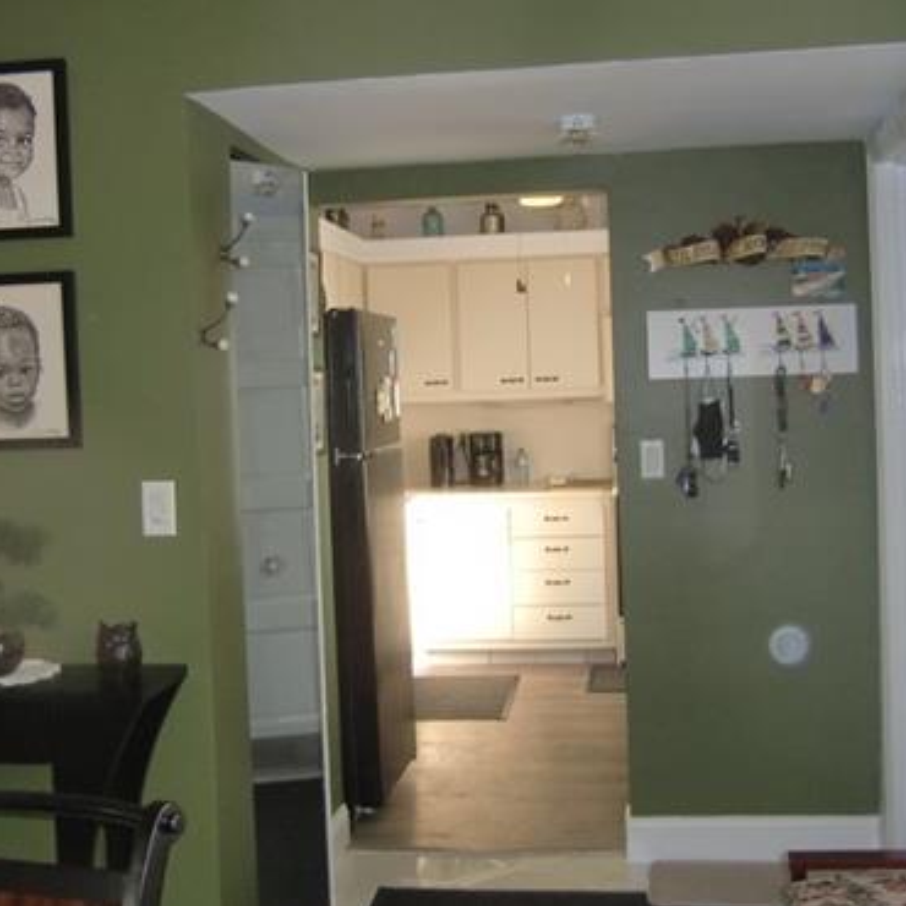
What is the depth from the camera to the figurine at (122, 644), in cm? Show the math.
Opposite edges: (119, 620), (119, 676)
True size across the view ~ 12.5 cm
Size in the image = 676 - 620 = 56 px
Focal length ~ 1360 px
Distance = focal length * true size / size in the image = 1360 * 12.5 / 56 = 303.6 cm
